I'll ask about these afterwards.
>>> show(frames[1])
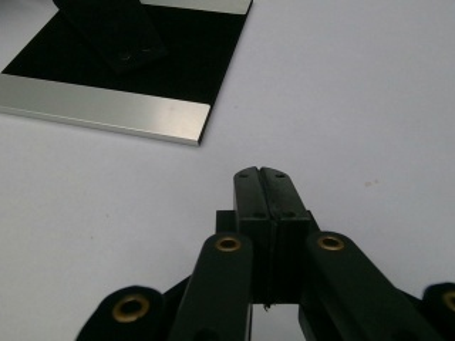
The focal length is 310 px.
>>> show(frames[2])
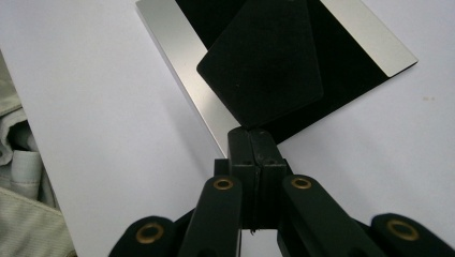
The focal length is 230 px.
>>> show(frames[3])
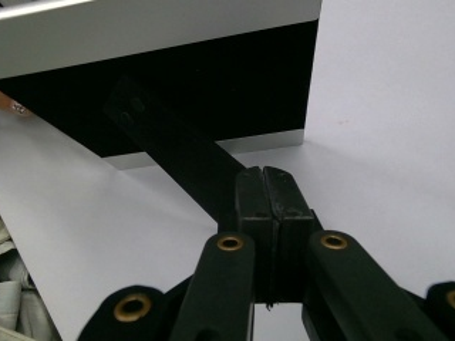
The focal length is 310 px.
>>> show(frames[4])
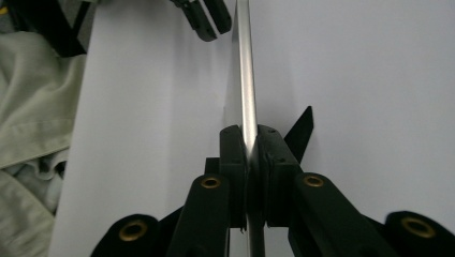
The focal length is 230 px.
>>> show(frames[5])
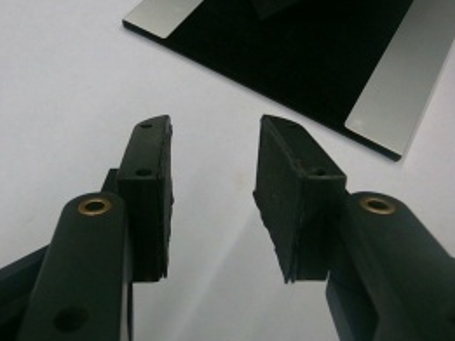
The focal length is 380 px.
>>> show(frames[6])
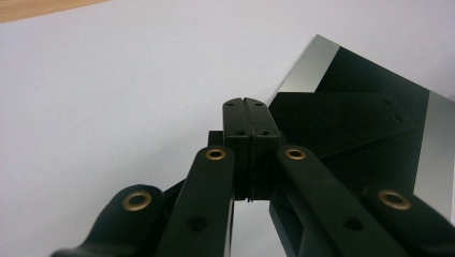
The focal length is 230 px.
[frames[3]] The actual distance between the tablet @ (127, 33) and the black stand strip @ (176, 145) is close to 51 millimetres.
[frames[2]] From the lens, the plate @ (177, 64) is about 175 millimetres away.
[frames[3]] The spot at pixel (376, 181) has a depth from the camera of 219 millimetres.
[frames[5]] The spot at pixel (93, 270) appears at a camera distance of 59 millimetres.
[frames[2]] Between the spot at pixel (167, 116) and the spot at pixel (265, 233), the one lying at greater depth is the spot at pixel (167, 116).
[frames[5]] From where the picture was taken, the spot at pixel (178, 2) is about 221 millimetres away.
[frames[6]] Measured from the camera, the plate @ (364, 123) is 197 millimetres away.
